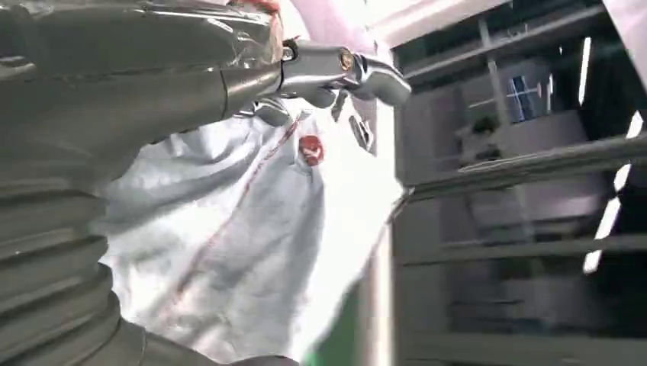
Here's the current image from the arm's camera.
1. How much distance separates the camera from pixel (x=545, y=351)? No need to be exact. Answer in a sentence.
The z-distance from the camera to pixel (x=545, y=351) is 183 centimetres.
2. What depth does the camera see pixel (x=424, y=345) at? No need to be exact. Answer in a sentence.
The camera is separated from pixel (x=424, y=345) by 224 centimetres.
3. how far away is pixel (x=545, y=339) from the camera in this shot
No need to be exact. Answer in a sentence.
Seen from the camera, pixel (x=545, y=339) lies at a depth of 186 centimetres.
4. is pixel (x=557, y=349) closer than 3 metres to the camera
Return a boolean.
true
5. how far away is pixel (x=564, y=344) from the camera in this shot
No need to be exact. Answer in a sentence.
From the lens, pixel (x=564, y=344) is about 179 centimetres away.
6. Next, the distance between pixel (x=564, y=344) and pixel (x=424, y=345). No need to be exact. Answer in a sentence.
Pixel (x=564, y=344) and pixel (x=424, y=345) are 82 centimetres apart.
